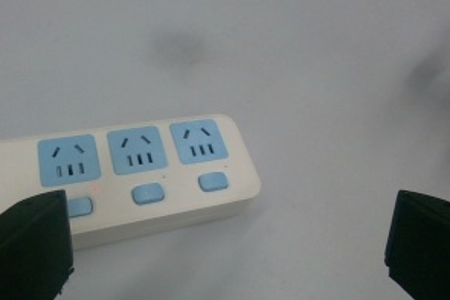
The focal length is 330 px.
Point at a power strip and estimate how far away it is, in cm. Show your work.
Location: (156, 175)
Edges: (109, 128), (123, 237)
Apparent size = √((123 − 109)² + (237 − 128)²) = 110 px
Physical size ≈ 7.1 cm
Distance from the camera = focal length × physical size / apparent size = 330 × 7.1 / 110 = 21.3 cm
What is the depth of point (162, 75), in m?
0.292
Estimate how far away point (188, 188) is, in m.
0.207
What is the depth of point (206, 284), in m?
0.209
